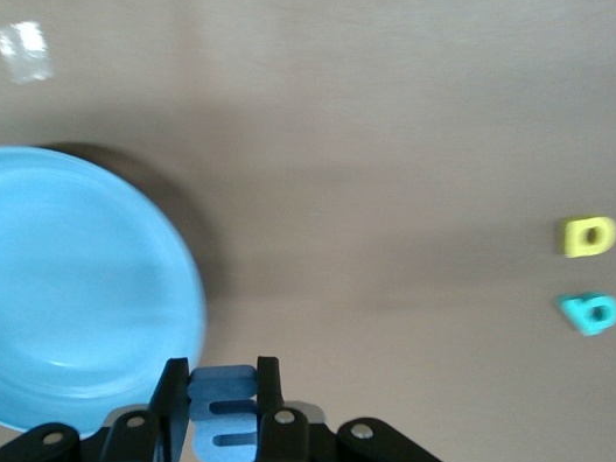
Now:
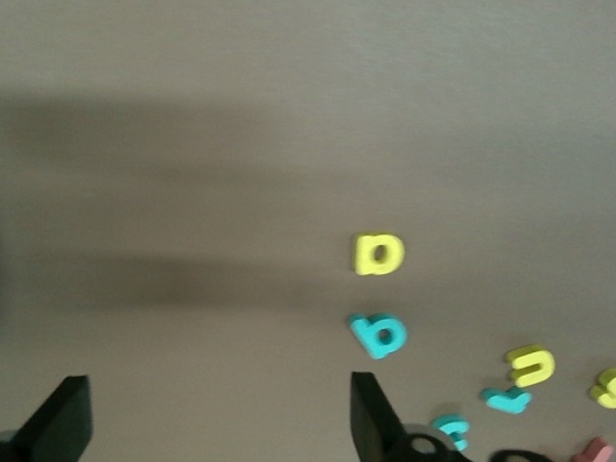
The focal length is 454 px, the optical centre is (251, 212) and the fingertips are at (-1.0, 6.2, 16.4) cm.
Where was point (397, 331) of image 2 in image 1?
[610, 308]
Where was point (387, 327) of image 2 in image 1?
[600, 304]
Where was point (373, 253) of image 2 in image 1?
[583, 236]
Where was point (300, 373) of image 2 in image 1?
[511, 355]
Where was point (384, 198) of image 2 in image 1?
[590, 183]
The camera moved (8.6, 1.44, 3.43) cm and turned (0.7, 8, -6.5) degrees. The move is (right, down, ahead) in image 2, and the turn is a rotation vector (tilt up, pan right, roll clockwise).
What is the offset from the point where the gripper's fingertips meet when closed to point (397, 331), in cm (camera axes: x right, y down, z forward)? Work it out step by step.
In image 1: (610, 308)
Lens distortion: small
With the camera's turn undone = (610, 308) rotated by (-0.7, -8, 6.5) degrees = (506, 338)
Parallax in x = 506 - 397 = 109 px
Pixels from centre = 506 - 251 = 255 px
Depth = (focal length × move right - pixels from centre × move ahead) / parallax = (454 × 8.6 - 255 × 3.43) / 109 = (3904.4 - 874.65) / 109 = 3029.75 / 109 = 27.8 cm
Right of the camera = (x - centre x) × depth / focal length = (397 - 251) × 27.8 / 454 = 8.9 cm
Down from the camera = (y - centre y) × depth / focal length = (331 - 212) × 27.8 / 454 = 7.3 cm
From the fingertips = (right, down, depth) - fingertips = (8.9, 7.3, 27.8) - (-1.0, 6.2, 16.4) = (9.9, 1.1, 11.4) cm
Between the fingers? no
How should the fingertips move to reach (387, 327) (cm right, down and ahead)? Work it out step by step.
In image 1: (600, 304)
Lens distortion: small
With the camera's turn undone = (600, 304) rotated by (-0.7, -8, 6.5) degrees = (498, 334)
Parallax in x = 498 - 387 = 111 px
Pixels from centre = 498 - 251 = 247 px
Depth = (focal length × move right - pixels from centre × move ahead) / parallax = (454 × 8.6 - 247 × 3.43) / 111 = (3904.4 - 847.21) / 111 = 3057.19 / 111 = 27.5 cm
Right of the camera = (x - centre x) × depth / focal length = (387 - 251) × 27.5 / 454 = 8.2 cm
Down from the camera = (y - centre y) × depth / focal length = (327 - 212) × 27.5 / 454 = 7.0 cm
From the fingertips = (right, down, depth) - fingertips = (8.2, 7.0, 27.5) - (-1.0, 6.2, 16.4) = (9.2, 0.8, 11.1) cm
Between the fingers? no
